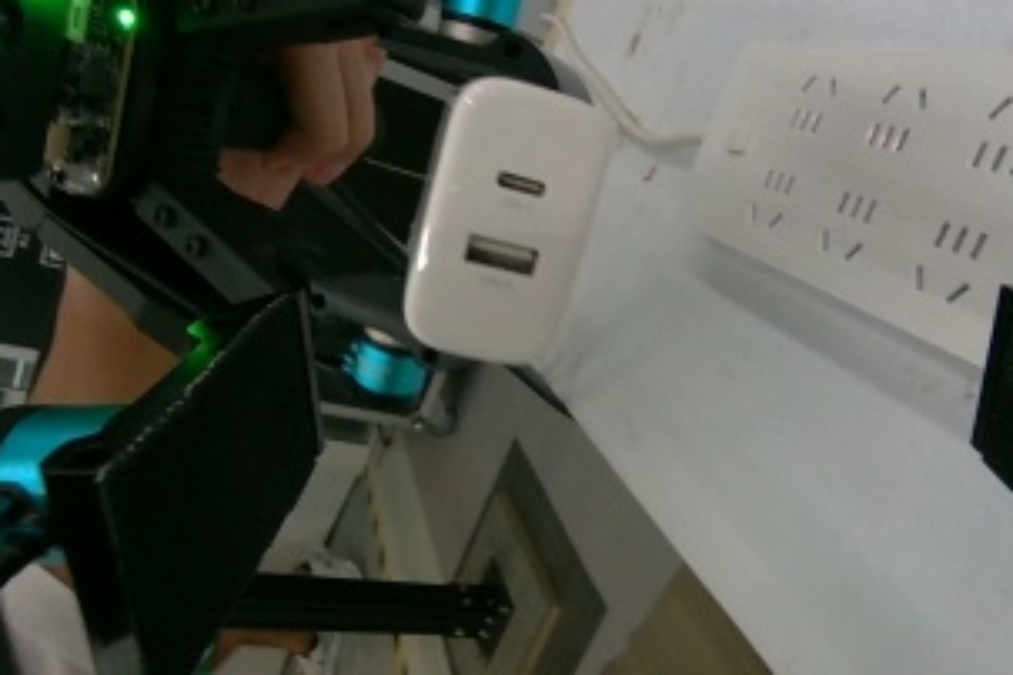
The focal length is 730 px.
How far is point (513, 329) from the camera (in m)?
0.125
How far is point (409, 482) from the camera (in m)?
2.657
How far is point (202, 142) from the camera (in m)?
0.171
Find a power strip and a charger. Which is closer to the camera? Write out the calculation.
Power strip: at (924, 178), depth ≈ 22.5 cm
Charger: at (526, 138), depth ≈ 11.8 cm
Depths: 11.8 < 22.5
Answer: charger
